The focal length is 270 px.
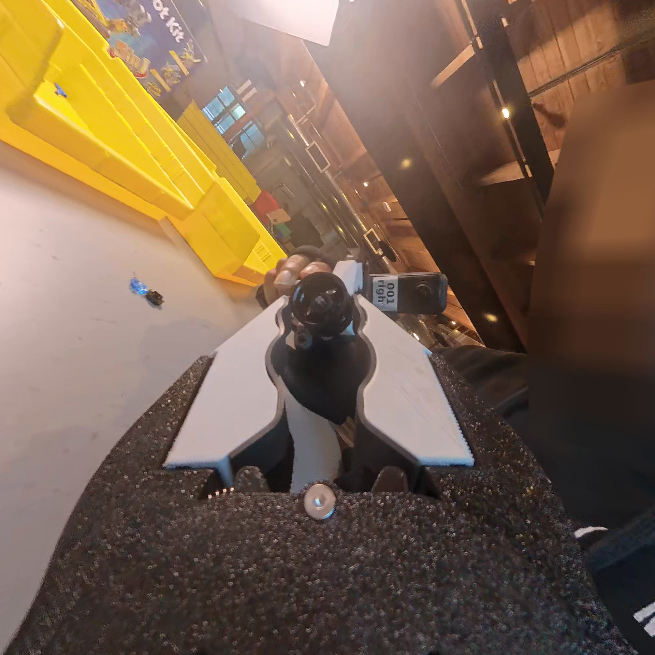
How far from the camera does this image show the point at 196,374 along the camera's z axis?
0.09 metres

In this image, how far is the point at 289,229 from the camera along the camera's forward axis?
4.90 metres

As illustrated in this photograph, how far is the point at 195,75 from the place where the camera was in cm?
54.0

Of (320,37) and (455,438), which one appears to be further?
(320,37)

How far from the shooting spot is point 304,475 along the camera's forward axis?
273 mm

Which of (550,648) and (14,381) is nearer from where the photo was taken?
(550,648)

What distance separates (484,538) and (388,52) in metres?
4.34

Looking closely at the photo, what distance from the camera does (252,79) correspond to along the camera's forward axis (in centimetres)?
453.3

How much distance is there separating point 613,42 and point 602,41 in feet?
0.22

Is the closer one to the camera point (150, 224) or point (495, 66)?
point (150, 224)

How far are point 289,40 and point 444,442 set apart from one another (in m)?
6.04

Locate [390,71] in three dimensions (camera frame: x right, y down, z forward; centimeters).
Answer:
(72.4, -294.7, 316.3)

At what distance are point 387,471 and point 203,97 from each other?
5700 mm

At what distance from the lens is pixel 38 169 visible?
0.24 meters

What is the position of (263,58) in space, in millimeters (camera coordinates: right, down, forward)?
(-1044, -4366, 4460)

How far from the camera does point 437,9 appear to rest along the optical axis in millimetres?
2611

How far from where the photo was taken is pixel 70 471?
117 mm
